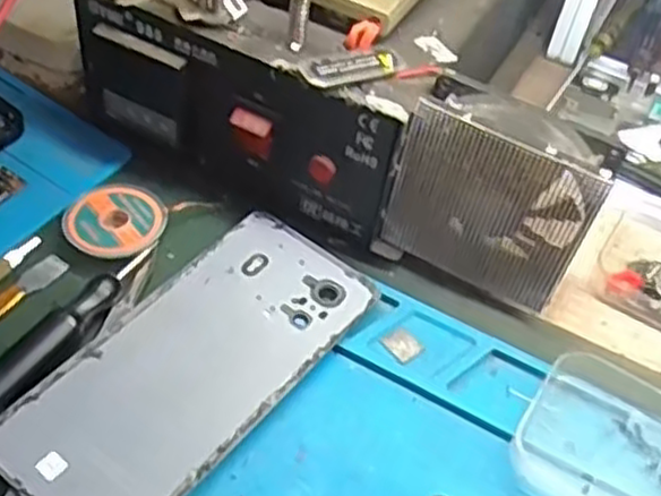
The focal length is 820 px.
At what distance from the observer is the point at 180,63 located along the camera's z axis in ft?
1.137

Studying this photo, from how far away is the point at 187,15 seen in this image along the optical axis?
332 millimetres

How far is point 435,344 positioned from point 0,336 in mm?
179

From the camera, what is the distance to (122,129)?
0.392 metres

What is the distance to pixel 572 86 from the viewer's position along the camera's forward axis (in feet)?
1.560

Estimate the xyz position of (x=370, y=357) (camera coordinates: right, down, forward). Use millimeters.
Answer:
(17, 45, 339)

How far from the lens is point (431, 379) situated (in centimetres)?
33.7

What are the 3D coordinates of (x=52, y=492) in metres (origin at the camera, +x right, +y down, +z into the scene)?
(-0.098, 0.086, 0.284)

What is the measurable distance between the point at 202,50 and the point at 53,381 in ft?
0.483

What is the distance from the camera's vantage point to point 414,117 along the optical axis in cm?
32.3

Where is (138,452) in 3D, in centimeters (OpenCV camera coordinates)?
(-7.0, 7.4, 29.4)

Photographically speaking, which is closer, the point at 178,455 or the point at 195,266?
the point at 178,455

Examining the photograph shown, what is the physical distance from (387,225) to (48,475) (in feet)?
0.574

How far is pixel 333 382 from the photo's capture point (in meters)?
0.331

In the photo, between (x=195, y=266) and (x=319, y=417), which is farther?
(x=195, y=266)

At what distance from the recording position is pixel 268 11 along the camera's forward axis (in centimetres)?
35.1

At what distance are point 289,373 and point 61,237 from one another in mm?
125

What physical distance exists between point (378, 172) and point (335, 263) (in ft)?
0.153

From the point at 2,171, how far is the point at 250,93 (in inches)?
5.07

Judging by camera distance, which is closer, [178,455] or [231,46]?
[178,455]

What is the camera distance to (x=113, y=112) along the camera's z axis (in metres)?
0.383
